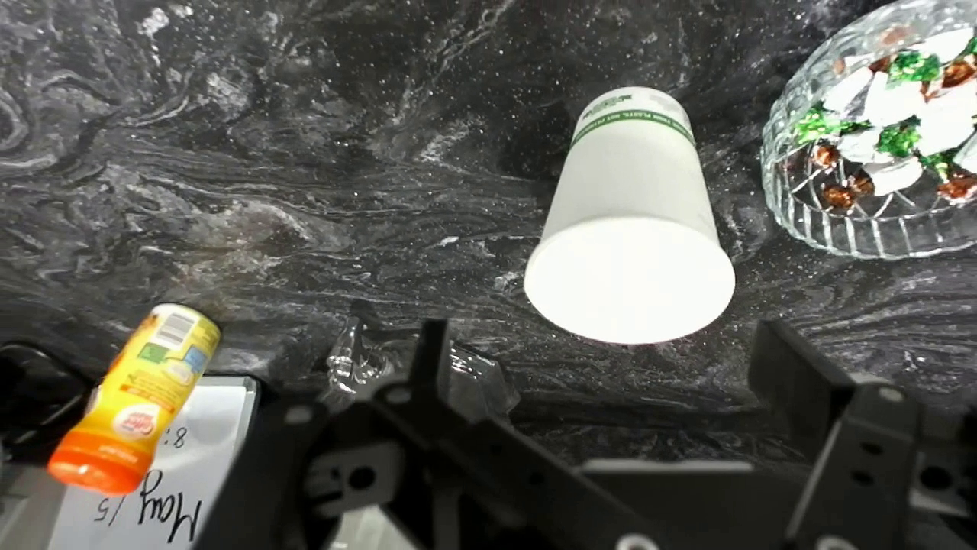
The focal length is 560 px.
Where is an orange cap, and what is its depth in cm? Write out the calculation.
Location: (100, 461)
Edge pixels: (91, 489), (106, 438)
Size in pixels = sqrt((106 - 91)**2 + (489 - 438)**2) = 53 px
Physical size ~ 4.7 cm
Distance = focal length * physical size / size in pixels = 560 * 4.7 / 53 = 49.7 cm
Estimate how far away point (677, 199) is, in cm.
20.8
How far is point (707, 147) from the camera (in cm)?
31.7
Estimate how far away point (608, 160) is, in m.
0.234
